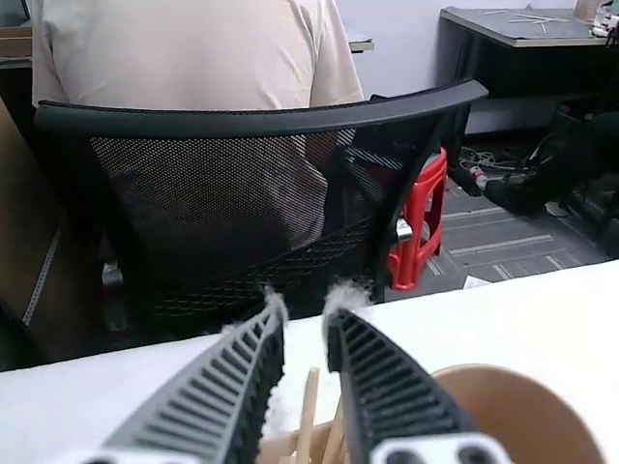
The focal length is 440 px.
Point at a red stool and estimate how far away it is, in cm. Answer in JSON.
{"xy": [409, 256], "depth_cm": 113.6}
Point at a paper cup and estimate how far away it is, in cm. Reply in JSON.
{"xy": [513, 408], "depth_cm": 18.5}
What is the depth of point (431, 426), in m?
0.082
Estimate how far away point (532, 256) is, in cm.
132.0
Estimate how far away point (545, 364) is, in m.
0.387
